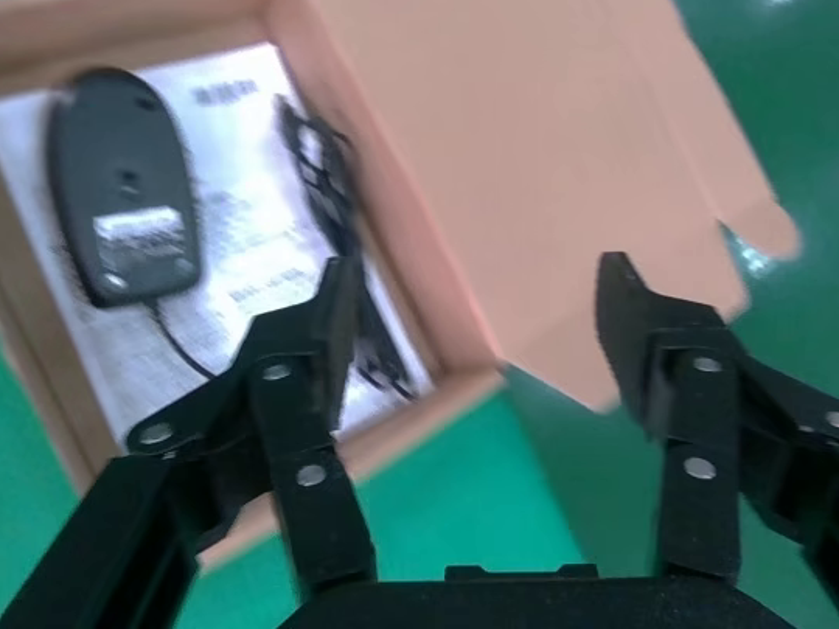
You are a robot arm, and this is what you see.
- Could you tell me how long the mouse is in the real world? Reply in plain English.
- The span of the mouse along its longest direction is 10.7 cm.
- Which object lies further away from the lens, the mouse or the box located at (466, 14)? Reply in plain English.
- Between the mouse and the box located at (466, 14), the greater distance from the camera belongs to the box.
